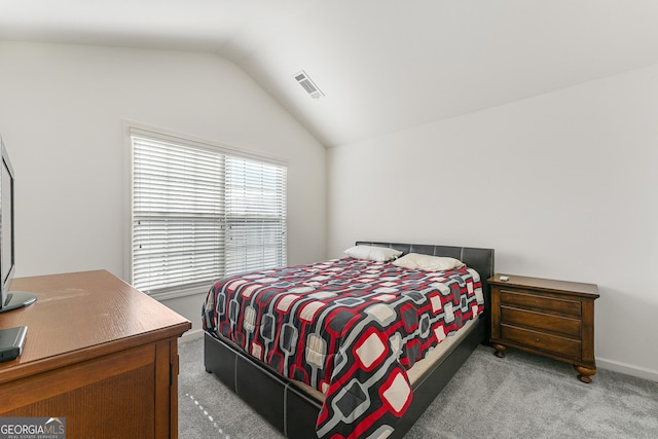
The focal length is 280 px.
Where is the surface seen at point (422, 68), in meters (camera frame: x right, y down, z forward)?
(0.94, -1.52, 2.82)

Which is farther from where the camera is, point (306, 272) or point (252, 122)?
point (252, 122)

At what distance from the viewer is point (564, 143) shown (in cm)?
263

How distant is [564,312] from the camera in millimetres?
2270

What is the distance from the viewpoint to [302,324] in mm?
1556

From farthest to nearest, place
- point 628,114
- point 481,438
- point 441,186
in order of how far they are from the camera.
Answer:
point 441,186, point 628,114, point 481,438

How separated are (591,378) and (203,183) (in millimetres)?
3947

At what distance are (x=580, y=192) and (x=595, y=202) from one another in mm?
135

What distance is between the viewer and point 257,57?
3.18 metres

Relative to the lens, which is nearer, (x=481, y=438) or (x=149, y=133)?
(x=481, y=438)

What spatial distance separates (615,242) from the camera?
94.3 inches

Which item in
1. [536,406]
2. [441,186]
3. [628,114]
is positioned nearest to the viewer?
[536,406]

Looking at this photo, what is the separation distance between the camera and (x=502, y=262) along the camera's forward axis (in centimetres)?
296

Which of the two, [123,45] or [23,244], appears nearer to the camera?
[23,244]

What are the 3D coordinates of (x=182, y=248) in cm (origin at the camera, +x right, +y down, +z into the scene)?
(-152, 30, 291)

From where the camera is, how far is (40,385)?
2.11ft

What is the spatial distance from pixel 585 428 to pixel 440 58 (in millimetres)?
3011

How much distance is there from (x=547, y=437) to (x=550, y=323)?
39.2 inches

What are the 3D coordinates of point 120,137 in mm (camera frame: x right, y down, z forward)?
(-1847, -730, 2484)

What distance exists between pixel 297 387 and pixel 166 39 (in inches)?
121

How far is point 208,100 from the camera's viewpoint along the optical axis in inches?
121

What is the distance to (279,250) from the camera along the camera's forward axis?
12.8ft

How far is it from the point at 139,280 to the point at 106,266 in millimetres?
296
